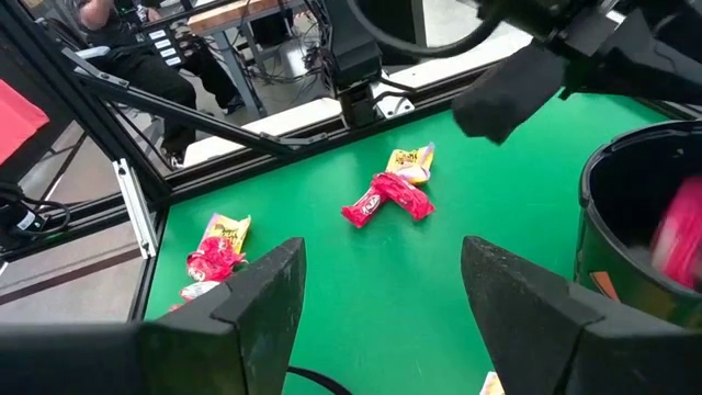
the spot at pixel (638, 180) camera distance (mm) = 294
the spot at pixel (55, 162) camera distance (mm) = 2837
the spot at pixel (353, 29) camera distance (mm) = 490
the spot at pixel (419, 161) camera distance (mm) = 489
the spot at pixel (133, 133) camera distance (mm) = 522
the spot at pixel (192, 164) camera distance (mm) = 669
